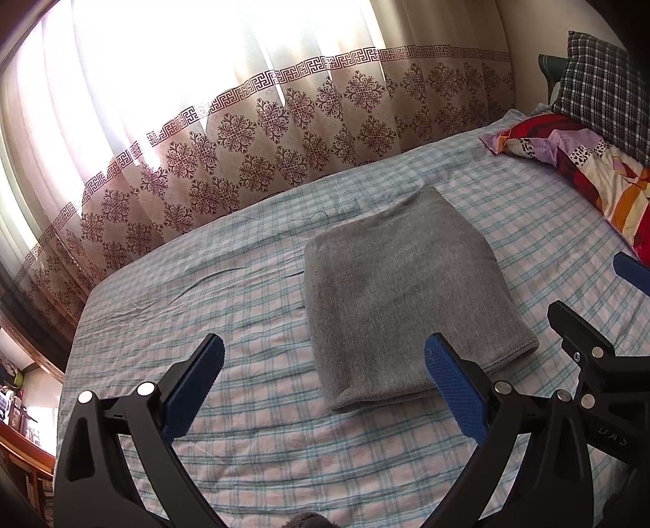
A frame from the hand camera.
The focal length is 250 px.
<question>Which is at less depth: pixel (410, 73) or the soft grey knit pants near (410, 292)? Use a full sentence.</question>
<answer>Depth-wise, of pixel (410, 73) and the soft grey knit pants near (410, 292), the nearer is the soft grey knit pants near (410, 292).</answer>
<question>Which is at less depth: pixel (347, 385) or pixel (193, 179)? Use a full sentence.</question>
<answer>Depth-wise, of pixel (347, 385) and pixel (193, 179), the nearer is pixel (347, 385).</answer>
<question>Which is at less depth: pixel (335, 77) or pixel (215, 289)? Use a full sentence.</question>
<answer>Depth-wise, of pixel (335, 77) and pixel (215, 289), the nearer is pixel (215, 289).</answer>
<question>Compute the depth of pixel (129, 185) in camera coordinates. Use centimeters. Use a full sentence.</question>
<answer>The estimated depth of pixel (129, 185) from the camera is 61.3 cm.</answer>
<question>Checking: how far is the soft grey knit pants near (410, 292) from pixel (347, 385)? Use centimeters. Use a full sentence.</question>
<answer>The distance of the soft grey knit pants near (410, 292) from pixel (347, 385) is about 12.0 cm.</answer>
